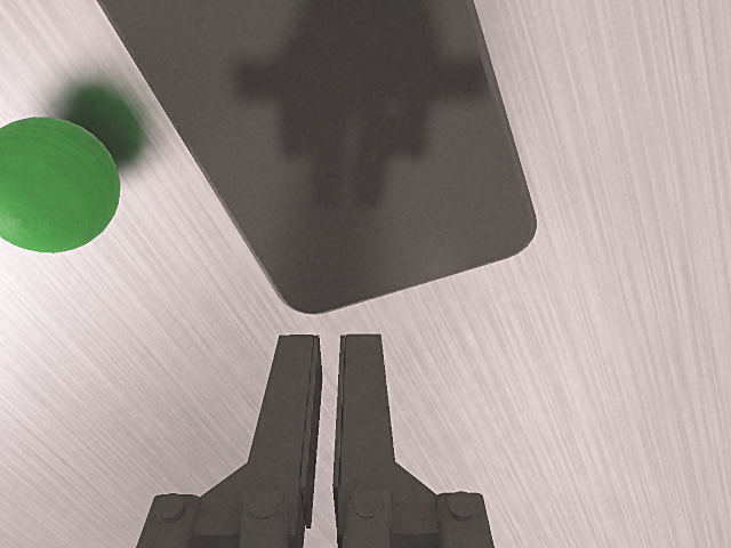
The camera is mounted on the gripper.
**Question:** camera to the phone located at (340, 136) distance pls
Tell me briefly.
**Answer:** Looks like 0.153 m.

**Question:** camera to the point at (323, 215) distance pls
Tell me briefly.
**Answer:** Looks like 0.166 m.

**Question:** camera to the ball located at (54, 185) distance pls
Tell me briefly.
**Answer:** Looks like 0.140 m.

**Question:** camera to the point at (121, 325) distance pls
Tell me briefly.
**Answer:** Looks like 0.201 m.

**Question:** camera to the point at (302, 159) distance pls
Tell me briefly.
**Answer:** Looks like 0.157 m.

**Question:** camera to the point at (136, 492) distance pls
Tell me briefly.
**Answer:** Looks like 0.253 m.

